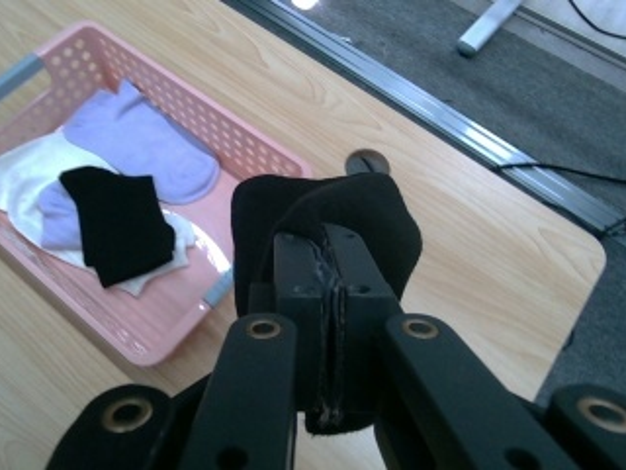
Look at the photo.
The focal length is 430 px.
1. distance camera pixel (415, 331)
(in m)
I'd estimate 0.073 m.
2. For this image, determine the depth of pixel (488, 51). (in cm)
139.0 cm, roughly.
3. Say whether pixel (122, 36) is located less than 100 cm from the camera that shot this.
Yes
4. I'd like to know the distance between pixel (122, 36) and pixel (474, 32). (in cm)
~119.4 cm
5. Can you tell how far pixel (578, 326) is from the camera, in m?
Depth: 1.094 m.
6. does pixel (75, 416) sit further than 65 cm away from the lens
No
